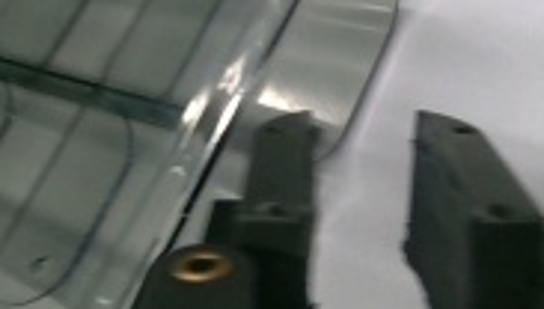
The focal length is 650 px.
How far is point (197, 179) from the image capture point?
3.96 inches

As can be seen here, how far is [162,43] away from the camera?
210 millimetres

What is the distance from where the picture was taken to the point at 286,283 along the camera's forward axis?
7.5 centimetres

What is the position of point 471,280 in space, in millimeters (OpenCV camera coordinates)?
(22, 14, 73)

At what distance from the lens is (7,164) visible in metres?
0.215

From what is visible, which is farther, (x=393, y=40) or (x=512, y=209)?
(x=393, y=40)

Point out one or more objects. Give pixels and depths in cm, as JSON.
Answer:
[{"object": "divided box", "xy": [54, 72], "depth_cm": 22.1}]

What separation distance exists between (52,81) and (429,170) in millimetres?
162

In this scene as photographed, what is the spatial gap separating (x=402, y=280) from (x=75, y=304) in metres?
0.090

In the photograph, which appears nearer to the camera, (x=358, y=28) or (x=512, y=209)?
(x=512, y=209)

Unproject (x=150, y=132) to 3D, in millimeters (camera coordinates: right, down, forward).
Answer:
(-36, -7, 194)

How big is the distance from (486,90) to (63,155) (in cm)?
12.9

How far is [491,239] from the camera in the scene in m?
0.071

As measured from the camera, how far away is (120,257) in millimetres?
179

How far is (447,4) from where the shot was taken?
6.74 inches

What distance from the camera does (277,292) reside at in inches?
2.94

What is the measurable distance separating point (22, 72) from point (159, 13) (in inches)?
1.99

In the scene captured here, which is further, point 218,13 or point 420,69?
point 218,13
